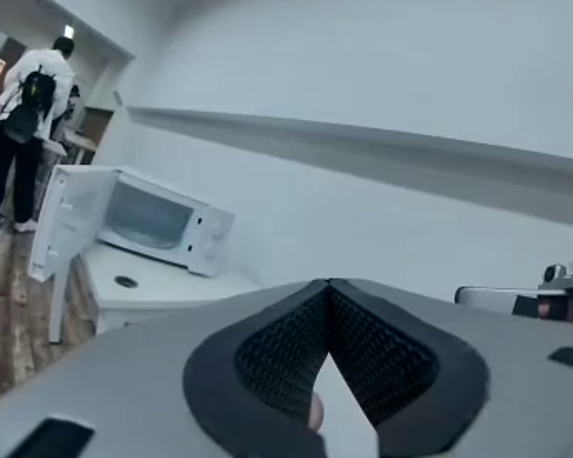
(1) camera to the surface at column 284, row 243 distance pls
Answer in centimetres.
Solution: 115.1 centimetres
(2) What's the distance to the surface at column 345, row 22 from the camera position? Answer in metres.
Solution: 0.939 metres
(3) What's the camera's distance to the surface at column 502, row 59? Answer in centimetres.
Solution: 53.0 centimetres
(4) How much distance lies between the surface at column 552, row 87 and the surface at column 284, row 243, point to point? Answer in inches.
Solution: 47.0 inches
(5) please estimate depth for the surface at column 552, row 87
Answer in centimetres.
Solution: 43.7 centimetres
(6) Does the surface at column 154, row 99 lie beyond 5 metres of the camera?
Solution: no
